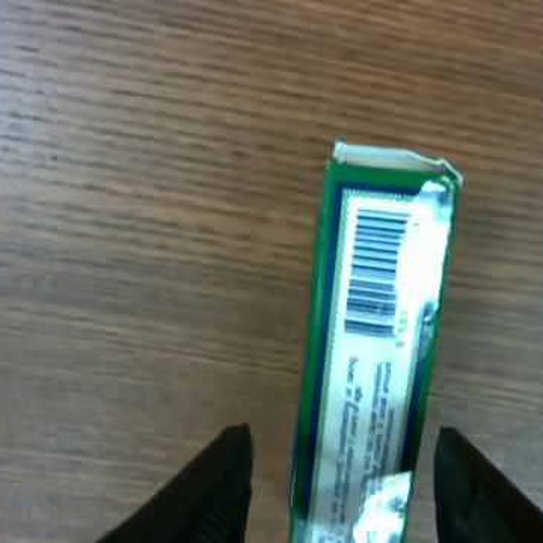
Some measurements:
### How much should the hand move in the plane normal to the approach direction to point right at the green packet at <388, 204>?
8 millimetres to the right, then 46 millimetres up.

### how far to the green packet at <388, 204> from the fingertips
48 millimetres.

